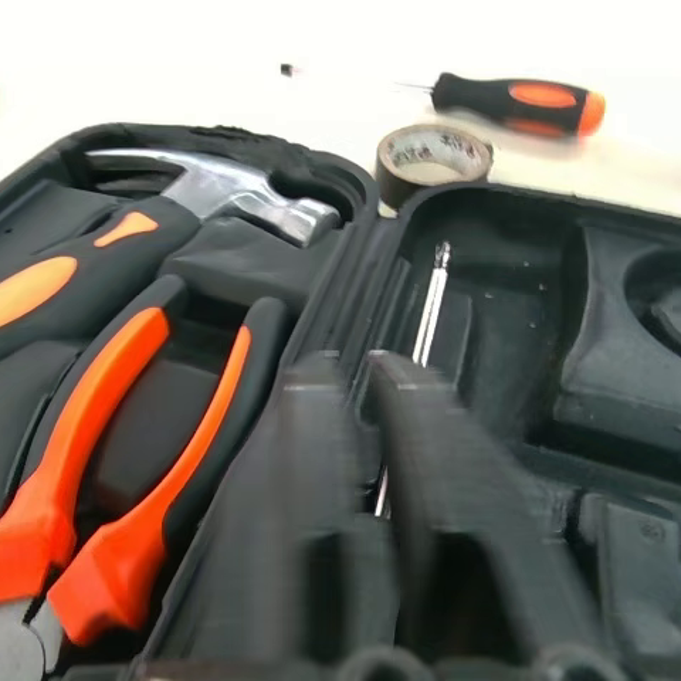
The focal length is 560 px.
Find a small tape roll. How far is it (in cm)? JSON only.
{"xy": [417, 156], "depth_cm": 26.5}
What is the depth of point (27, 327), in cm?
16.6
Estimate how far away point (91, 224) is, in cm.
20.4
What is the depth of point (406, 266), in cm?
18.9
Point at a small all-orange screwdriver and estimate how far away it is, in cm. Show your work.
Location: (538, 107)
Edges: (399, 83), (602, 117)
Apparent size = √((602 - 399)² + (117 - 83)²) = 206 px
Physical size ≈ 11.0 cm
Depth = focal length · physical size / apparent size = 560 · 11.0 / 206 = 29.9 cm
